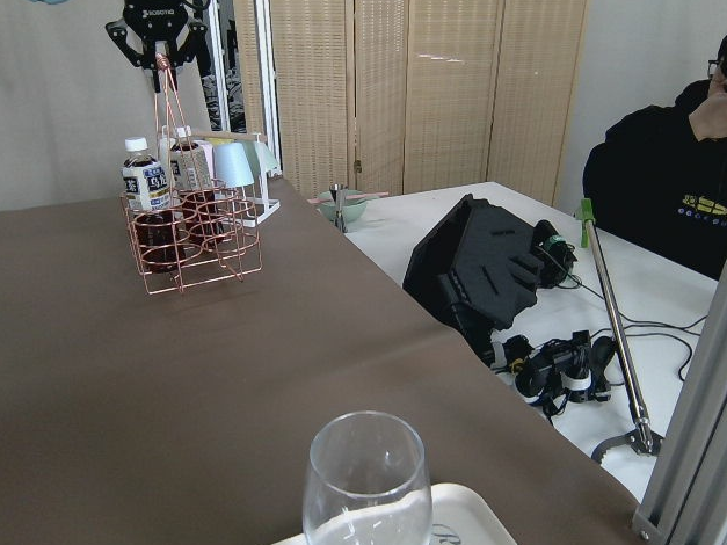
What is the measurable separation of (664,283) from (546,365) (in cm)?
56.3

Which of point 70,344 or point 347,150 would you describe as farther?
point 347,150

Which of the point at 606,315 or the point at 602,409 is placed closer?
the point at 602,409

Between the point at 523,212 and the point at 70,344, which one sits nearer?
the point at 70,344

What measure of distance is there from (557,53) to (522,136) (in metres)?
0.354

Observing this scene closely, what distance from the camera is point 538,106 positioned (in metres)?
2.307

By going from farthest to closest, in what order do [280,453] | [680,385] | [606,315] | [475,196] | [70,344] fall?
[475,196] > [606,315] > [680,385] > [70,344] > [280,453]

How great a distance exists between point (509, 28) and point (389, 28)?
546 millimetres

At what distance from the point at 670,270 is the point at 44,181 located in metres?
1.795

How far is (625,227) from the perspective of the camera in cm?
131.4

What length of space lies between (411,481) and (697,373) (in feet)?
0.796

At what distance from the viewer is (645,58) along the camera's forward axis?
2.150m

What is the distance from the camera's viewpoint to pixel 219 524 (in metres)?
0.484

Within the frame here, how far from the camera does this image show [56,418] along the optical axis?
608mm

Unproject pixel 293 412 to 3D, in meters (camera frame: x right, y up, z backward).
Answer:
(-0.079, -0.159, -0.612)

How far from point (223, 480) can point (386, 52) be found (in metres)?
1.727

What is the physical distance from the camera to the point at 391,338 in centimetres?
74.2

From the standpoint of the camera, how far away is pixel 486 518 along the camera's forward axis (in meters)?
0.480

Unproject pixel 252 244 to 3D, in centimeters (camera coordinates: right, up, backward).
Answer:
(-20.9, 5.3, -101.0)

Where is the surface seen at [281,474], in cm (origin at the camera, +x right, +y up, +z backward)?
(-8.2, -20.1, -53.3)

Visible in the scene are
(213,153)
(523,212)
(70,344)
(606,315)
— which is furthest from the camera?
(523,212)

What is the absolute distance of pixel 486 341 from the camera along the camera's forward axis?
32.83 inches

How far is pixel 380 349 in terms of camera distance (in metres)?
0.717
